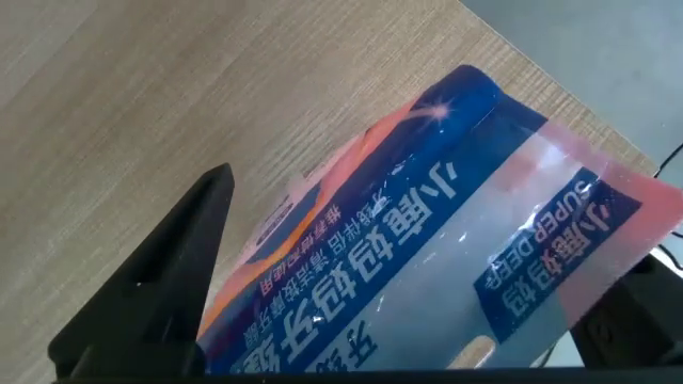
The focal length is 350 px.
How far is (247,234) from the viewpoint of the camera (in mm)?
229

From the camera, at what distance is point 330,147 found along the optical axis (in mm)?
230

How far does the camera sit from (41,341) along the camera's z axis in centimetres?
22.6

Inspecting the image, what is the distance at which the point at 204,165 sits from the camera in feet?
0.753
